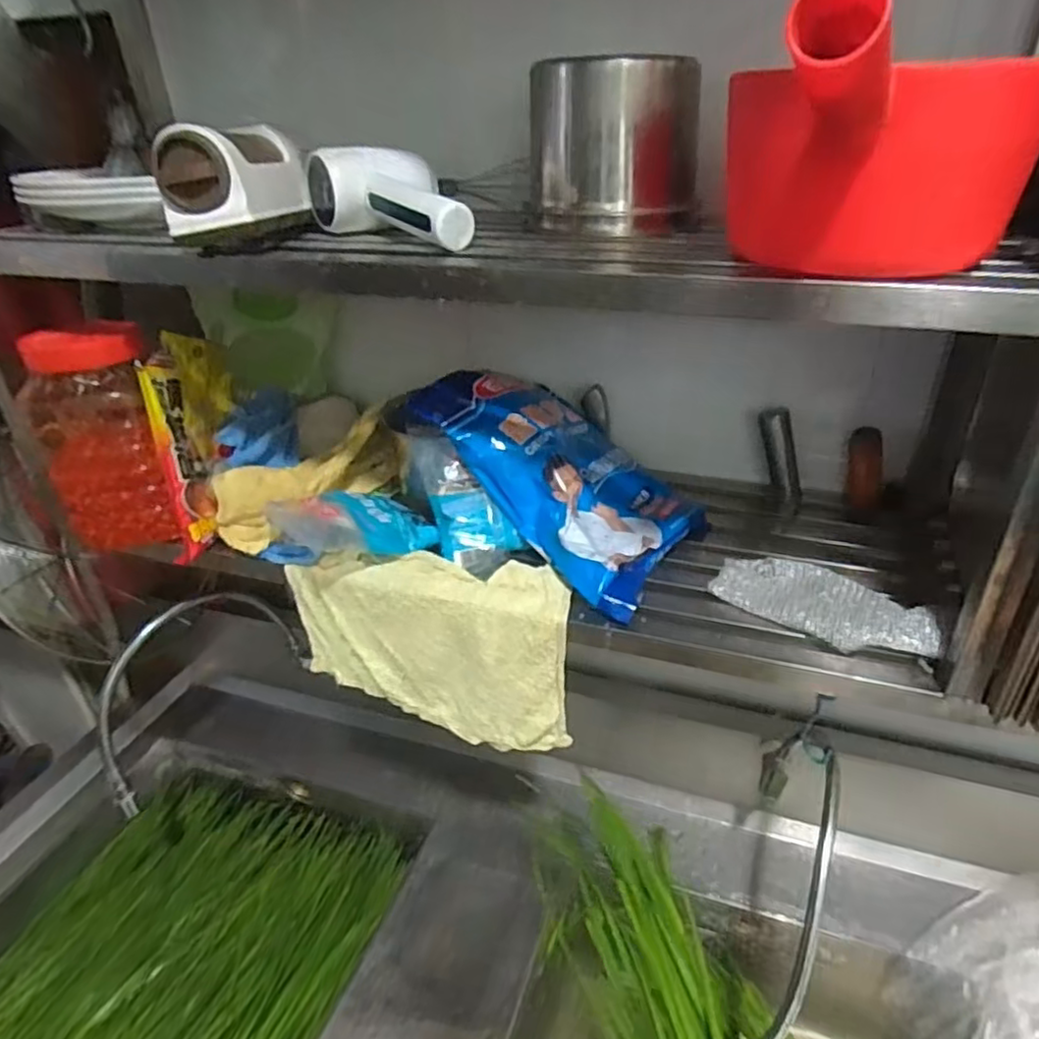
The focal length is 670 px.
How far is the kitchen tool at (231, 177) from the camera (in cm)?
52.2
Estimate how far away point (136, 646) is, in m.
0.86
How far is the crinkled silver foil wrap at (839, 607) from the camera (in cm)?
56.7
